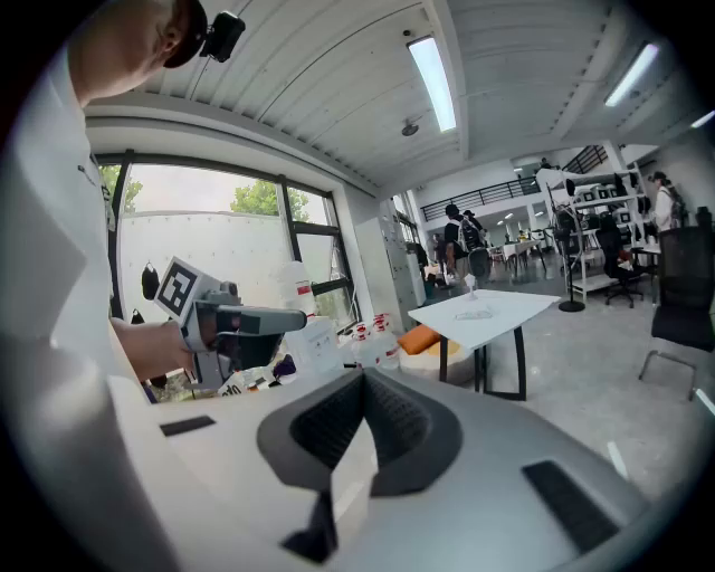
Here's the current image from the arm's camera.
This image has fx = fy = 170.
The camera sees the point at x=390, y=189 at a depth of 3.27 m.
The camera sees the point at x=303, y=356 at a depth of 1.21 m.
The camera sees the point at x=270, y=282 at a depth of 1.64 m.
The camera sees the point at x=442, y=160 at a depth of 2.55 m.
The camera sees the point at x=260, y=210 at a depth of 1.64 m.
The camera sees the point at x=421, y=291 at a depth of 3.21 m.
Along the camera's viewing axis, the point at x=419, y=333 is 1.83 m out.
